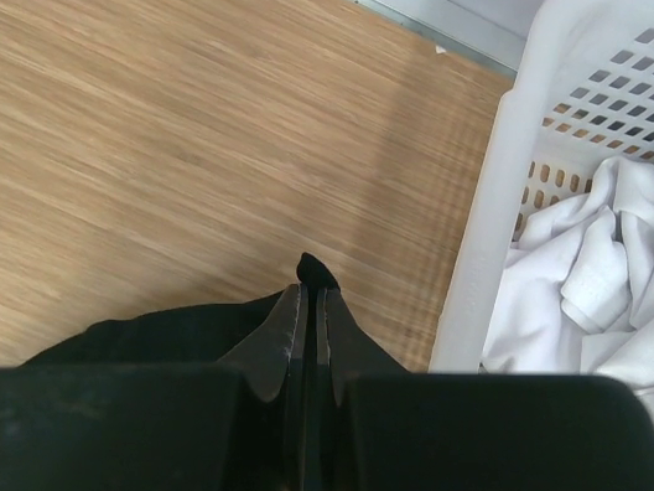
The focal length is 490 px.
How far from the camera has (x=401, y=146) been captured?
0.906ft

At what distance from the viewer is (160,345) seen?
0.26m

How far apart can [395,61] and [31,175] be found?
0.21m

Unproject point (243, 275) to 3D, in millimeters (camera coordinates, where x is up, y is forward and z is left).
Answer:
(-16, 263, 45)

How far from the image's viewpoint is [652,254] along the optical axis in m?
0.25

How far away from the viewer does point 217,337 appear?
261 mm

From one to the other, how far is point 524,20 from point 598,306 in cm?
17.2

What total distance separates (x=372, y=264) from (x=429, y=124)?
87 millimetres

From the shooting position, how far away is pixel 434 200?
0.28m

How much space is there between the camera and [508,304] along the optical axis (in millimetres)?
255

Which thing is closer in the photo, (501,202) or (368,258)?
(501,202)

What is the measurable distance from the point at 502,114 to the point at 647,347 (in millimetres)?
136

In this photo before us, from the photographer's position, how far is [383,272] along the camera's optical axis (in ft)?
0.90

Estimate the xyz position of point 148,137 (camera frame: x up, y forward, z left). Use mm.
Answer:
(59, 259, 97)

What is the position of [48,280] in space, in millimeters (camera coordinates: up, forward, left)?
(-18, 251, 146)

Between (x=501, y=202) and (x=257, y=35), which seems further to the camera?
(x=257, y=35)

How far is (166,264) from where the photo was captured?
25.9 cm

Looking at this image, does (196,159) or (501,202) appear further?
(196,159)

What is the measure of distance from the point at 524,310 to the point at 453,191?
0.249 feet

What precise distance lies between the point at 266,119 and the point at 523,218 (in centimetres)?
15.5

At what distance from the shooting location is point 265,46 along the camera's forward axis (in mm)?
269
